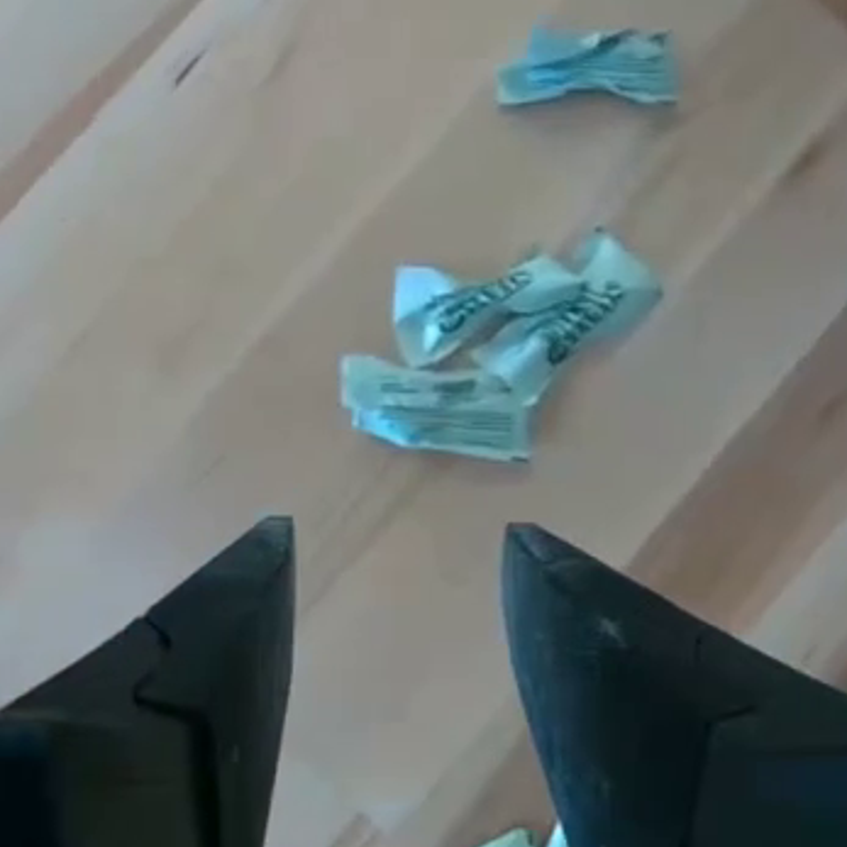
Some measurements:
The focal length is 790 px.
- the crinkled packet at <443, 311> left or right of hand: Right
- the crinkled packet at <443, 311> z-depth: 25cm
